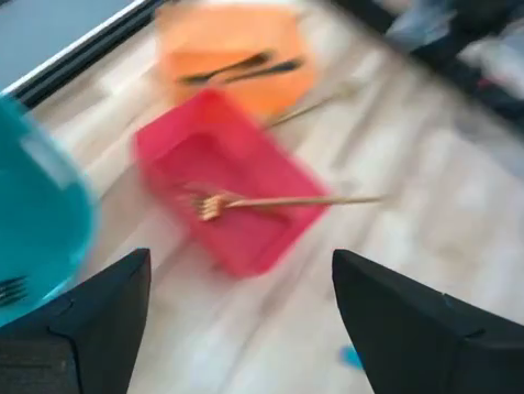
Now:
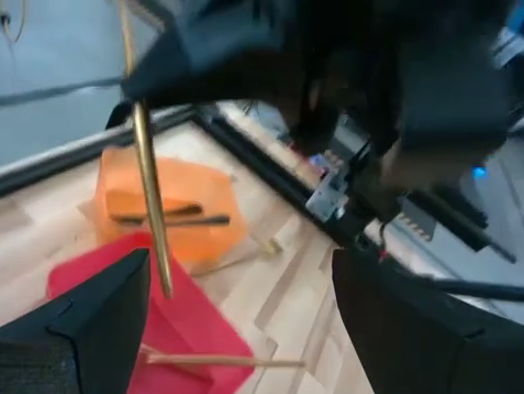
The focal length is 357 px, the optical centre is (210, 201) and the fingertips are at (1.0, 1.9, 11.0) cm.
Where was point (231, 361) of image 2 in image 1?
[307, 202]
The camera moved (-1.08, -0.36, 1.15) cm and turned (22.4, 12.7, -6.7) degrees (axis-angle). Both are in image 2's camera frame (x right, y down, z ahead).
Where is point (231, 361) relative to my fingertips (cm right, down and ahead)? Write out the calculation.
Same point in image 1: (307, 202)
Lens distortion: small, but there's too little parallax to triangulate reliably
Depth ≈ 33.6 cm
Right of the camera = (x − centre x) × depth / focal length = (231 − 210) × 33.6 / 357 = 2.0 cm
Down from the camera = (y − centre y) × depth / focal length = (361 − 201) × 33.6 / 357 = 15.1 cm
Offset = (right, down, depth) − fingertips = (2.0, 15.1, 33.6) − (1.0, 1.9, 11.0) = (1.0, 13.2, 22.6) cm
Between the fingers? no
